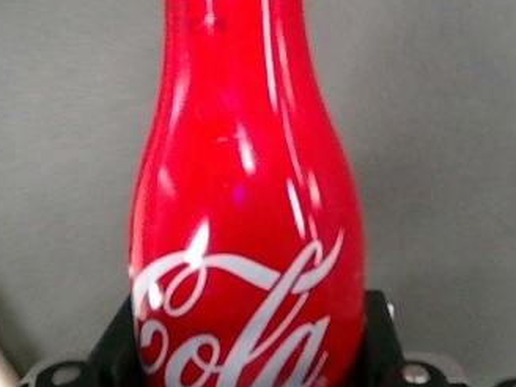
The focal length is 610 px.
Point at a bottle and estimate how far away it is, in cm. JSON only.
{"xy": [246, 236], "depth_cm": 11.0}
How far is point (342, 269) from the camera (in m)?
0.119
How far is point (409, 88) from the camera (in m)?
0.207
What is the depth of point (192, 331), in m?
0.115
